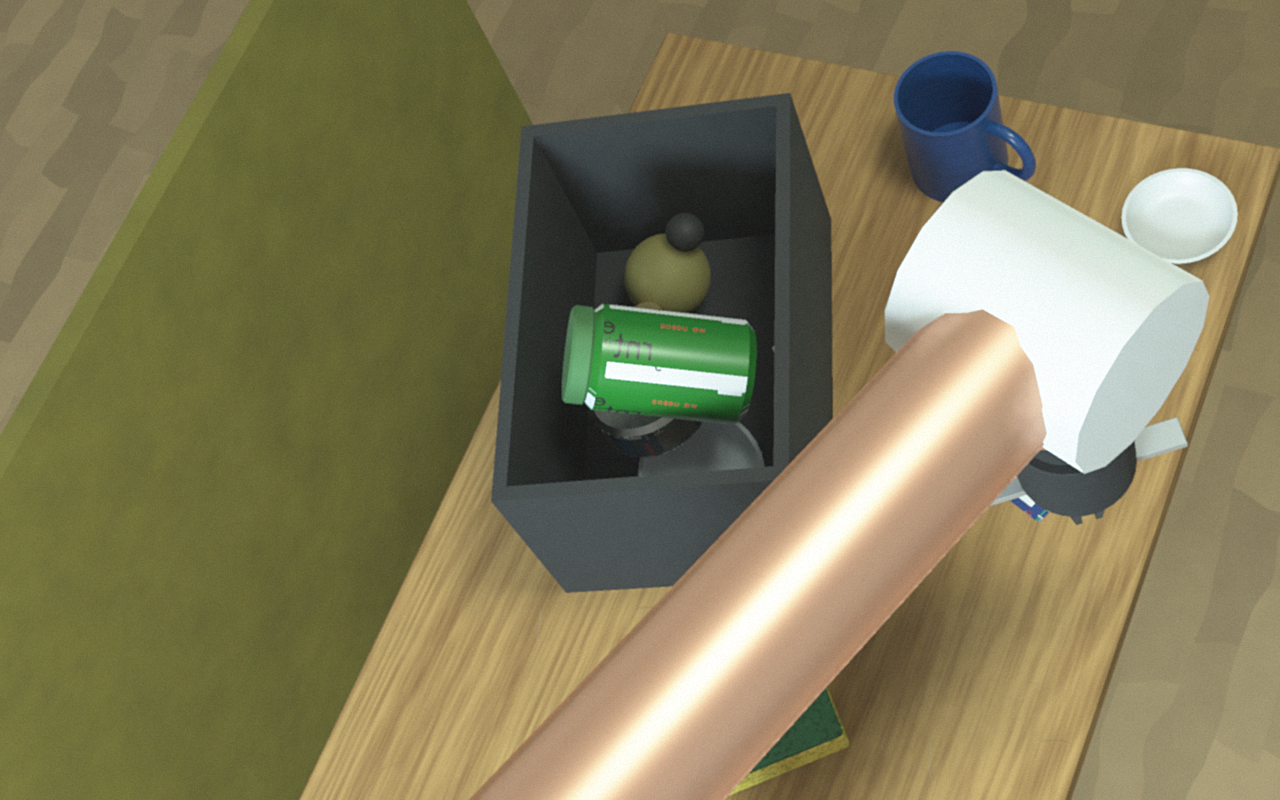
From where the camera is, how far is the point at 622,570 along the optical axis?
1344mm

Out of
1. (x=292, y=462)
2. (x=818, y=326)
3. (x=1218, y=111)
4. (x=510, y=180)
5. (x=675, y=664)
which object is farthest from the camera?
(x=1218, y=111)

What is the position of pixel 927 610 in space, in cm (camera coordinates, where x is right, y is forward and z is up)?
(20.0, 131.0, -14.7)

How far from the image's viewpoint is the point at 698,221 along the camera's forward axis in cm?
140.5

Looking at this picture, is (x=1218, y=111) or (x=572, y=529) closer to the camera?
(x=572, y=529)

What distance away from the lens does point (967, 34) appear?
259.3cm

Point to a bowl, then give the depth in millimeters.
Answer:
[1180, 215], 1392 millimeters

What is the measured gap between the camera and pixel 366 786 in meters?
1.36

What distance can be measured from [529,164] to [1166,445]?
519 millimetres

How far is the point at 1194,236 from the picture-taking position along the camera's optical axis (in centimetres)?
138.1

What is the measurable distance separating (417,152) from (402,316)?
0.15 metres

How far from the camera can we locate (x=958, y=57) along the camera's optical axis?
140.3 centimetres

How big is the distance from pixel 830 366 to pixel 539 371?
0.22 meters

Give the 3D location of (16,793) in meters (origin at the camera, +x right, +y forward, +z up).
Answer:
(-0.472, 1.424, -0.298)

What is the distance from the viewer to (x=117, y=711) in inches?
59.52

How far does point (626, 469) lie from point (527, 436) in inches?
5.54

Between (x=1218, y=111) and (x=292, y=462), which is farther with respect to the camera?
(x=1218, y=111)

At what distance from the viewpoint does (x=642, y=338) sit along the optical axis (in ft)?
4.11
